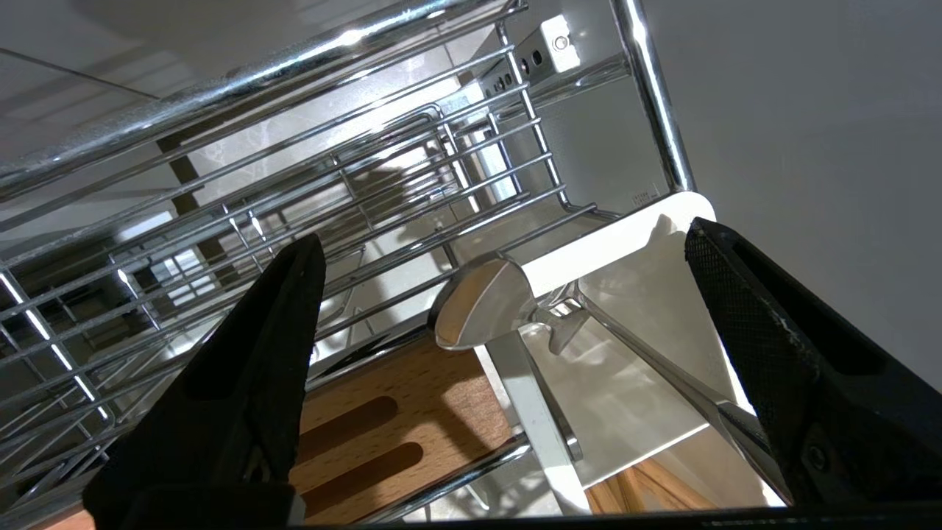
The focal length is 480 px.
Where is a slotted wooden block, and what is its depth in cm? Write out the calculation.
Pixel: (403, 422)
Opposite edges: (357, 371), (417, 491)
Span in the image = √((417 − 357)² + (491 − 371)²) = 134 px
Physical span ≈ 4.5 cm
Distance from the camera = focal length × physical span ÷ span in the image = 480 × 4.5 ÷ 134 = 16.1 cm
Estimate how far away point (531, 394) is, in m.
0.161
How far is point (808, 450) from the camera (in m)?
0.084
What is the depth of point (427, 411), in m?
0.158
